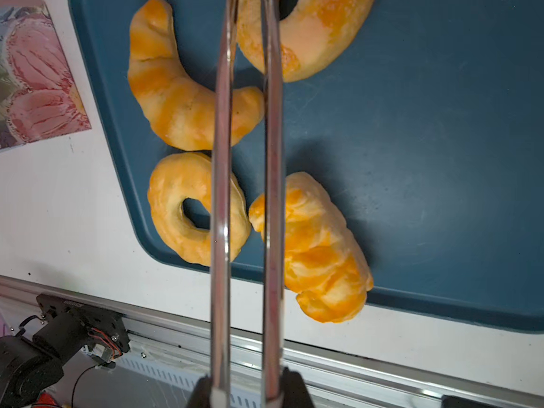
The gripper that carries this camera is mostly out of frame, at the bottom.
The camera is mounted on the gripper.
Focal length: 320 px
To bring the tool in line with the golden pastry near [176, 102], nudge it left.
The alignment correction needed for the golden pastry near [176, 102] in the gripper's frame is 0.052 m left and 0.052 m up.
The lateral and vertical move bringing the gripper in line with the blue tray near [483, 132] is 0.145 m right and 0.043 m up.
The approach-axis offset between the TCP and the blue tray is 0.132 m.
